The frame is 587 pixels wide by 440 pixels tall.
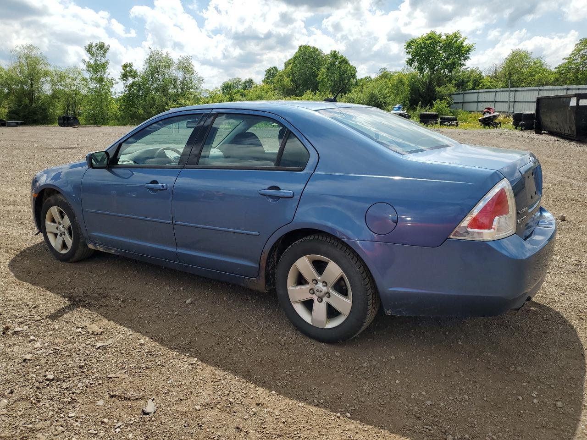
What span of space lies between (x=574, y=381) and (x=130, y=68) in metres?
66.4

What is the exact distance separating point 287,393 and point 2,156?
15631 mm

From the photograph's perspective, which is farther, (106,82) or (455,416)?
(106,82)

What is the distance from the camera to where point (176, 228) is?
3711 millimetres

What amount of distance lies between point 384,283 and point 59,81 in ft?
225

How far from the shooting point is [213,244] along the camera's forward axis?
3516mm

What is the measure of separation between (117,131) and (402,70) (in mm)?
55387

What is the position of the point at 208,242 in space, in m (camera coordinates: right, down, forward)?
(-0.66, 0.17, 3.54)

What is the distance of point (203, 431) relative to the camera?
92.1 inches

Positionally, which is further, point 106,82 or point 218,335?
point 106,82

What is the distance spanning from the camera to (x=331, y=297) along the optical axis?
2.98 m

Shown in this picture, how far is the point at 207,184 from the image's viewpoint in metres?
3.48

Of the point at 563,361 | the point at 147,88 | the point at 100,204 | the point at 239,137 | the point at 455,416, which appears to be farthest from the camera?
the point at 147,88

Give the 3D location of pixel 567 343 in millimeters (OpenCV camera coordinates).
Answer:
(1833, 825, 3057)

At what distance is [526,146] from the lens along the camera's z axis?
589 inches

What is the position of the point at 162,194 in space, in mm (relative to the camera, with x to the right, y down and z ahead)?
(-1076, -213, 3750)

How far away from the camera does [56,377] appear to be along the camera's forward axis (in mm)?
2787

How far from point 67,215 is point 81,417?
8.77 ft

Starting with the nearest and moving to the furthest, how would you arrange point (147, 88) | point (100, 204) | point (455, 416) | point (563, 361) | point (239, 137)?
1. point (455, 416)
2. point (563, 361)
3. point (239, 137)
4. point (100, 204)
5. point (147, 88)

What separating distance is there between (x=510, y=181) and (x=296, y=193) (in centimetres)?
129

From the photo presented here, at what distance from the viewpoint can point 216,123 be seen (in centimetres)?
367

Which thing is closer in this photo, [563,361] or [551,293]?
[563,361]

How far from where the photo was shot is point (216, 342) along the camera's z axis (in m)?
3.21
